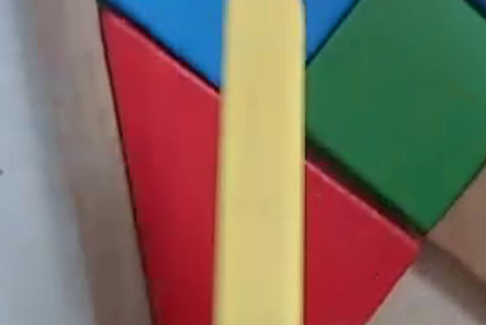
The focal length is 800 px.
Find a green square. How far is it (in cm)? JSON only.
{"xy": [421, 86], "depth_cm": 13.5}
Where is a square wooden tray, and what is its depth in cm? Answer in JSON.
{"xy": [96, 151], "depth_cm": 13.0}
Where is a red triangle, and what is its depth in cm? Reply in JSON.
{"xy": [171, 176], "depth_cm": 13.4}
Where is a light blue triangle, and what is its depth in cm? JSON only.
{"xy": [178, 9], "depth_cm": 12.8}
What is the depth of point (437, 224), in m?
0.141
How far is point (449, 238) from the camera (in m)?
0.142
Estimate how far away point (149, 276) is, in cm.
13.8
